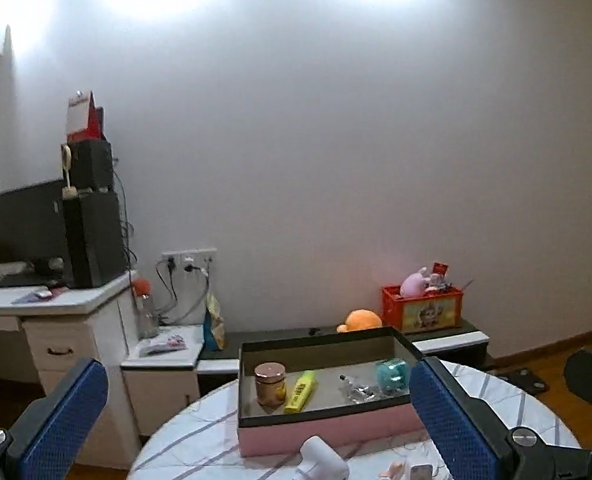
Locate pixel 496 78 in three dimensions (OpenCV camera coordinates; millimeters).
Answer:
(1069, -844, 1567)

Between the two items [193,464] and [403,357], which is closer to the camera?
[193,464]

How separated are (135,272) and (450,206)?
4.859 ft

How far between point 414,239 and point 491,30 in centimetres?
125.7

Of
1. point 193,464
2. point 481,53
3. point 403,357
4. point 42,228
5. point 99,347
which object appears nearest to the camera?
point 193,464

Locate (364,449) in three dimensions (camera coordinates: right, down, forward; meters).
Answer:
(0.089, 0.251, 0.384)

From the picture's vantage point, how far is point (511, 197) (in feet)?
5.38

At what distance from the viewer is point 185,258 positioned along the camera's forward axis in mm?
1545

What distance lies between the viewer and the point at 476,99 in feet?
5.16

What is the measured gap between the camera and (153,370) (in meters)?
1.21

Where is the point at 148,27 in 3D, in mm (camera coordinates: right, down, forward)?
(-671, -1029, 1421)

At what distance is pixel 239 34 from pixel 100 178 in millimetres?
888

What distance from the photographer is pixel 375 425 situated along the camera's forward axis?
0.40 m

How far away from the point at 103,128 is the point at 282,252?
0.96 m

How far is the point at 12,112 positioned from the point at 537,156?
9.214ft

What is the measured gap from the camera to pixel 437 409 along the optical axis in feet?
0.29

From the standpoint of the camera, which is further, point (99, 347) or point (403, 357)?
point (99, 347)

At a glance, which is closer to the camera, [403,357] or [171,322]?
[403,357]

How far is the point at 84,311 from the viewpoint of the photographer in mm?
1025

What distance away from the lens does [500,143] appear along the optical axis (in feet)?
5.27

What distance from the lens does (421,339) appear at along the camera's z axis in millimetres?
1379

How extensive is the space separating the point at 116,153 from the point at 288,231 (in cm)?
85.7

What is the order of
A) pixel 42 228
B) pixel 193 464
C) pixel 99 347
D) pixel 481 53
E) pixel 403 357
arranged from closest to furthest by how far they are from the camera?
pixel 193 464, pixel 403 357, pixel 99 347, pixel 42 228, pixel 481 53
